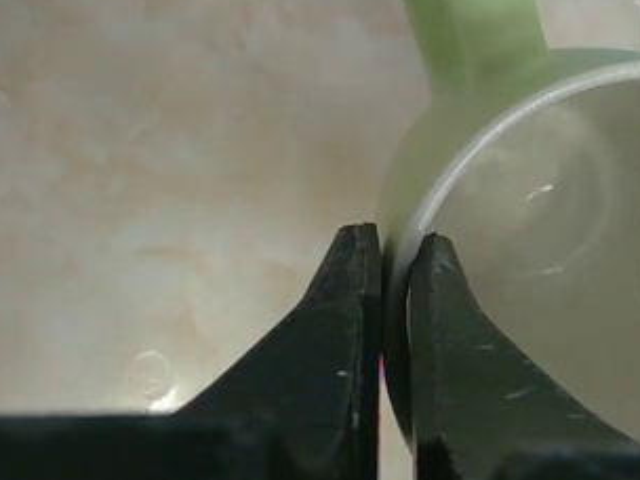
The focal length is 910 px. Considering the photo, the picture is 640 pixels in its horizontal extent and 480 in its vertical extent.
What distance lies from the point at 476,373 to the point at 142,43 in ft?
0.538

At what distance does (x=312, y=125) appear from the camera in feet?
0.823

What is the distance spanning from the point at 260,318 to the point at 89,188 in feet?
0.189

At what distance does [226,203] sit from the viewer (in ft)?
0.797

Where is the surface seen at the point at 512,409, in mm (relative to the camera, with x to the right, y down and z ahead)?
(17, 15, 80)

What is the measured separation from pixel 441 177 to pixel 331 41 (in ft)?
0.437

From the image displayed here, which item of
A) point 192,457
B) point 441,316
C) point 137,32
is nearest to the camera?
point 192,457

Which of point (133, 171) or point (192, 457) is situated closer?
point (192, 457)

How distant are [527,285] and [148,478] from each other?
0.562 feet

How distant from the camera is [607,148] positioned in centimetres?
18.3

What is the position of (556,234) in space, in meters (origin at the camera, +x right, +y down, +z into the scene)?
(0.051, -0.001, 0.194)

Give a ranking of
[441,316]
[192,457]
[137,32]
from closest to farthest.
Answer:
[192,457], [441,316], [137,32]

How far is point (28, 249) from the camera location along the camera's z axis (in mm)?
223

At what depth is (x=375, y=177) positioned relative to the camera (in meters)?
0.261

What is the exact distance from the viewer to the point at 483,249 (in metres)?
0.194

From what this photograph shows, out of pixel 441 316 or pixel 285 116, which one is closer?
pixel 441 316

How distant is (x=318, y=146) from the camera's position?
253 millimetres

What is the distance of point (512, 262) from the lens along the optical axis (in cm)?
19.6

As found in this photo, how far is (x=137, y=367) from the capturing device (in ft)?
0.780

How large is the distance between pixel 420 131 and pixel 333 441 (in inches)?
3.50

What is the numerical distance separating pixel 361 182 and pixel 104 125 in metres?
0.074

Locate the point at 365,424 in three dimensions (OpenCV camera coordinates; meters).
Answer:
(0.004, 0.015, 0.076)

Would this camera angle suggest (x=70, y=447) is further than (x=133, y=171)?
No
